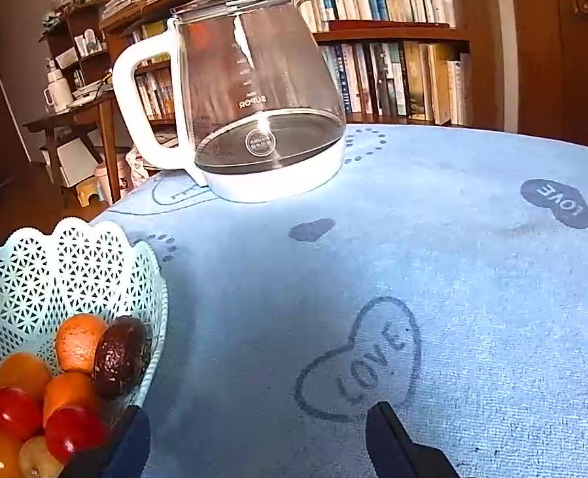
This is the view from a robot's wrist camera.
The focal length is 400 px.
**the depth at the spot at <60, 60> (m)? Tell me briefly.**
From the viewpoint of this photo, the spot at <60, 60> is 2.289 m away.

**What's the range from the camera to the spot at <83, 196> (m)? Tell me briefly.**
From where the picture was taken, the spot at <83, 196> is about 2.675 m away.

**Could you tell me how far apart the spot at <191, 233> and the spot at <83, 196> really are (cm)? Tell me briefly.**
The distance of the spot at <191, 233> from the spot at <83, 196> is about 278.6 cm.

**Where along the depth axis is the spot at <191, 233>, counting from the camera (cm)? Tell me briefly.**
The depth of the spot at <191, 233> is 32.0 cm.

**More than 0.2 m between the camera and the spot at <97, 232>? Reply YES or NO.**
YES

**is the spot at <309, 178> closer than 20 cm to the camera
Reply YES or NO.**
NO

